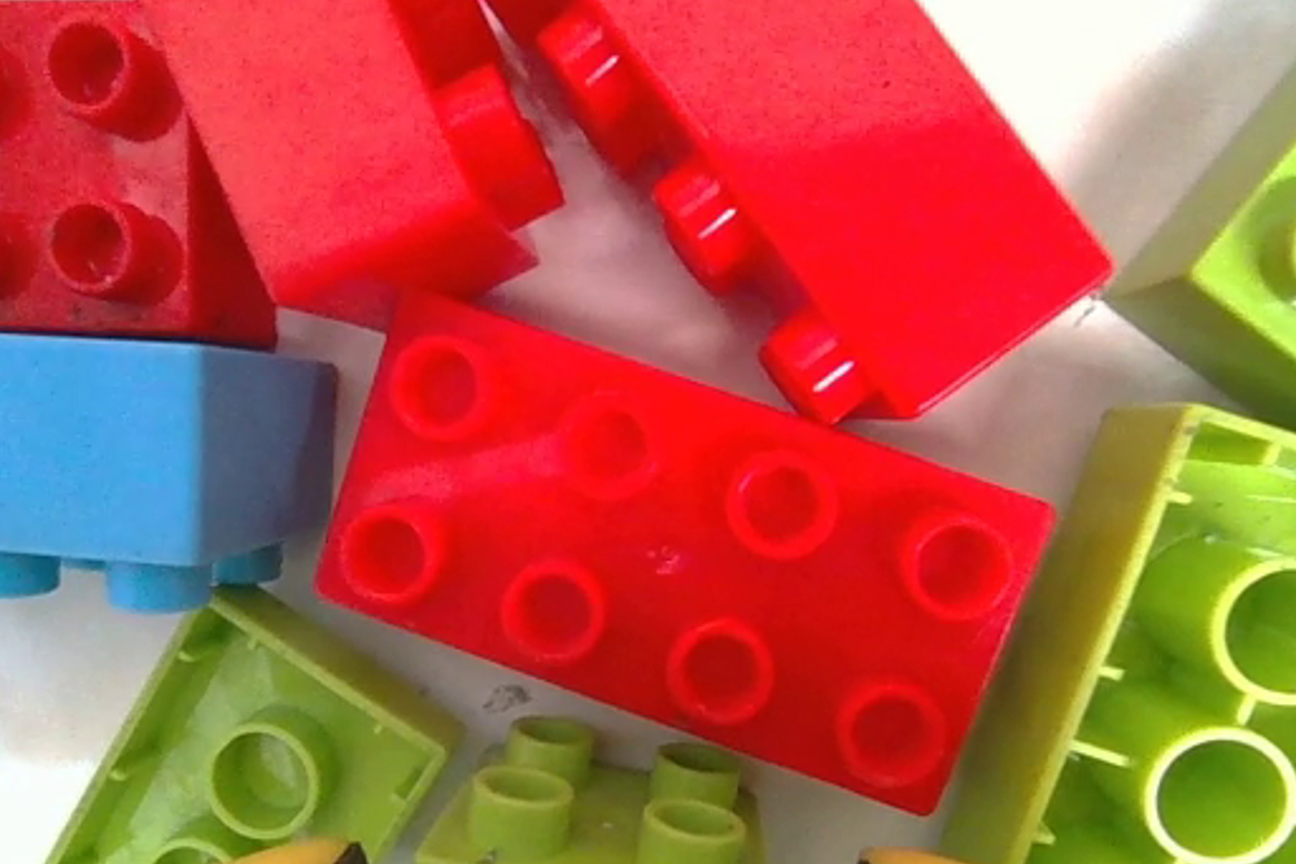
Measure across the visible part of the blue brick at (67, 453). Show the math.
Physical span ≈ 1.9 cm
Opposite edges: (62, 562), (73, 340)
Span in the image = √((73 - 62)² + (562 - 340)²) = 222 px
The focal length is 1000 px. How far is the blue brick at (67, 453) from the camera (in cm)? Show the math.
Depth = focal length × physical span / span in the image = 1000 × 1.9 / 222 = 8.6 cm
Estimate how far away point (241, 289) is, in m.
0.10
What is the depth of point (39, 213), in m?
0.10
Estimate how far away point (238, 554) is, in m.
0.09
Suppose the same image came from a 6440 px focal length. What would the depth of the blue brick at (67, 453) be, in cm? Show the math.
Depth = focal length × physical span / span in the image = 6440 × 1.9 / 222 = 55.1 cm
